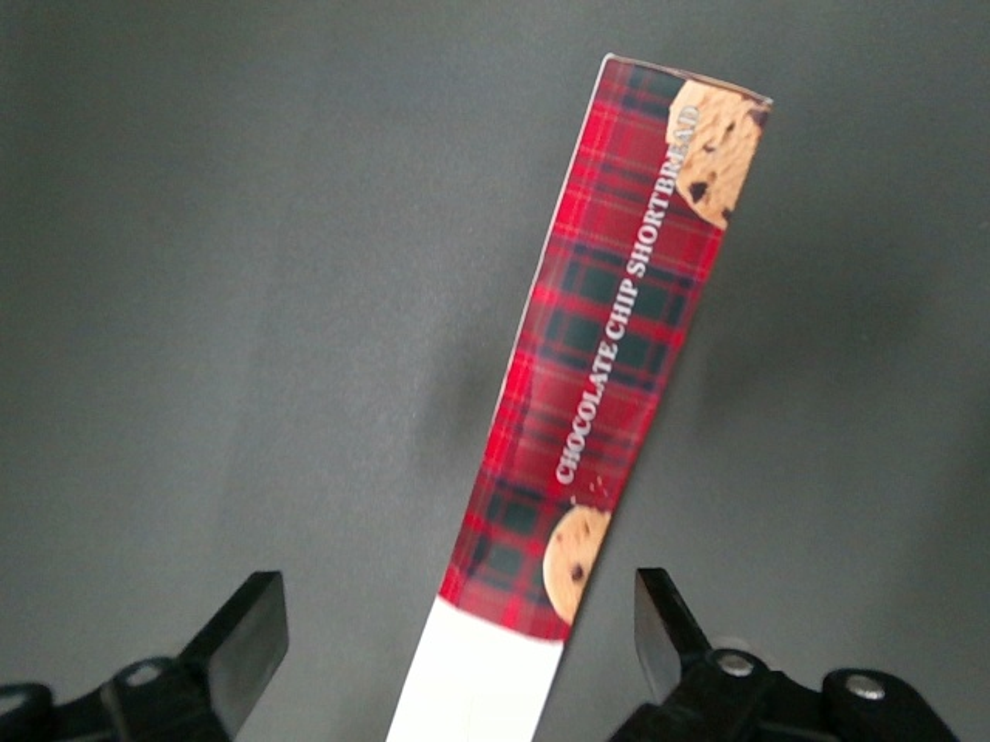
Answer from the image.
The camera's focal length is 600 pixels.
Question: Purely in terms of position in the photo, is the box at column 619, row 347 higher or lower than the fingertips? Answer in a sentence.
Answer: In the photo, the box at column 619, row 347 appears higher than the fingertips.

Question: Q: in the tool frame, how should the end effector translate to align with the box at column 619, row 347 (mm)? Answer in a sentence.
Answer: Lining up the fingers on the box at column 619, row 347 means moving them 49 millimetres to the right and 58 millimetres up.

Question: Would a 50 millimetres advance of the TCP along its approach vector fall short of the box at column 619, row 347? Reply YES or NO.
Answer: NO

